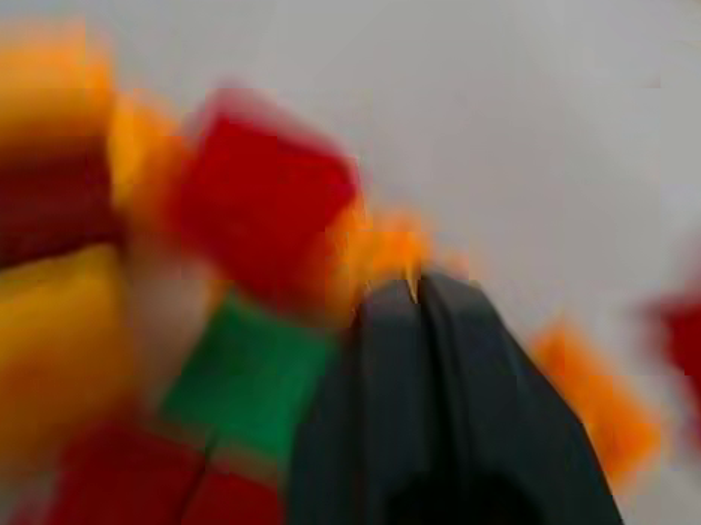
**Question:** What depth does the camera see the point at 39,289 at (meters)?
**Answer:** about 0.122 m

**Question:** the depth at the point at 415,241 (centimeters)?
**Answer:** about 15.1 cm

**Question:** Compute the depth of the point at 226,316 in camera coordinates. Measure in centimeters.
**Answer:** about 13.1 cm

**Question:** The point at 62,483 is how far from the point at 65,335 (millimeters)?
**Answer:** about 28 mm

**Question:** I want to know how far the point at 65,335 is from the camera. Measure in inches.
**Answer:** about 4.7 in

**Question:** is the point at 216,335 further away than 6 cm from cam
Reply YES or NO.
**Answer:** YES

